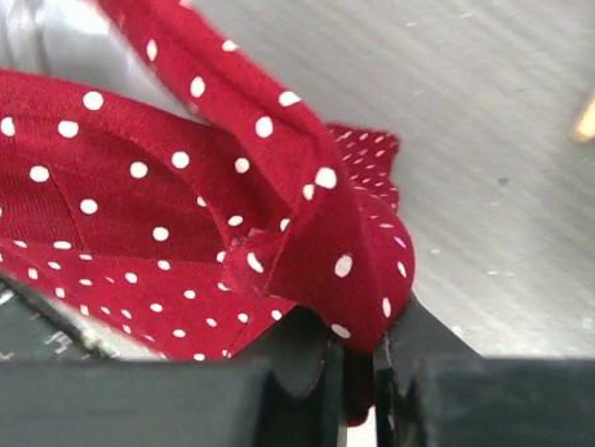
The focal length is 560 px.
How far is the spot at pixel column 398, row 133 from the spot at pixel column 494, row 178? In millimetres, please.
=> around 82 millimetres
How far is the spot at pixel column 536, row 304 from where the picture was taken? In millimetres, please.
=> around 401 millimetres
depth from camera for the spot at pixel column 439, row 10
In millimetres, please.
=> around 421 millimetres
